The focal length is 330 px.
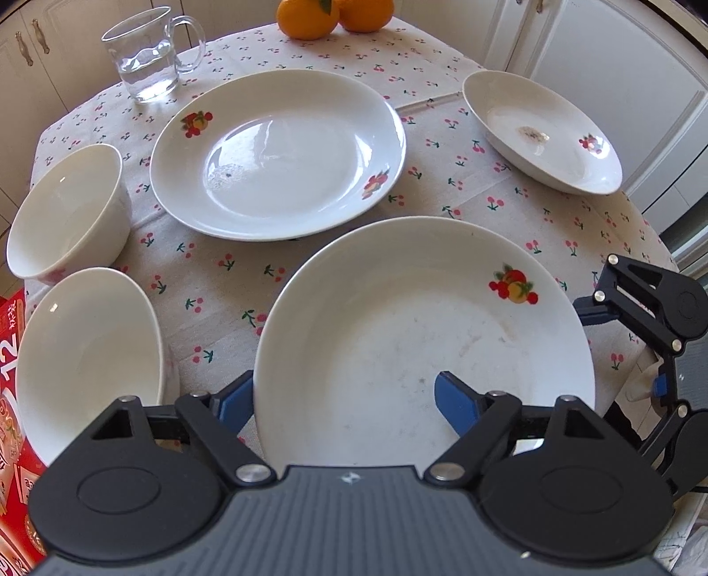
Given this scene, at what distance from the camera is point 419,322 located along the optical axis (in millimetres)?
172

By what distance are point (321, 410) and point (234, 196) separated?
0.158 metres

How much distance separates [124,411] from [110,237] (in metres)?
0.136

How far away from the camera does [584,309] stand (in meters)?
0.160

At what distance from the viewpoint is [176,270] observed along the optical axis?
192 millimetres

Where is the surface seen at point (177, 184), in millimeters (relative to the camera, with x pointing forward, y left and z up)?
(198, 121, 79)

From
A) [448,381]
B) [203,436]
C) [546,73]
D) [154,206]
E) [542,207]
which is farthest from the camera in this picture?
[546,73]

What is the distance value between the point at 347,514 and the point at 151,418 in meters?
0.069

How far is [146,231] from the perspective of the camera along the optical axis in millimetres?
202

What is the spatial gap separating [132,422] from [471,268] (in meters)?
0.171

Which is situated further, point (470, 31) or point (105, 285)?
point (470, 31)

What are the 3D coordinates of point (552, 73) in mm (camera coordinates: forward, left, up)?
(633, -566, 628)

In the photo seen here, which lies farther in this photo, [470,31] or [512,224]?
[470,31]

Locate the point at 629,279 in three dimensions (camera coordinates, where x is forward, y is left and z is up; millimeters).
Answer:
(150, -173, 11)

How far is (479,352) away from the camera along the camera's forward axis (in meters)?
0.170

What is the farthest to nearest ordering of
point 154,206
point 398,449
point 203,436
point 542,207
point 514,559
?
point 542,207
point 154,206
point 398,449
point 203,436
point 514,559

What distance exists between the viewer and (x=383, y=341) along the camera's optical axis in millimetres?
166

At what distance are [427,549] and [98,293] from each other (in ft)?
0.598

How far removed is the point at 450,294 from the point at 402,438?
0.267 feet

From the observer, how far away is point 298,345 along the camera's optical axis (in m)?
0.147

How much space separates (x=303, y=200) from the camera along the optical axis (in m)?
0.218

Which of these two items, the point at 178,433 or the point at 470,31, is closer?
the point at 178,433

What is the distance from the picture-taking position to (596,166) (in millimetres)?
250
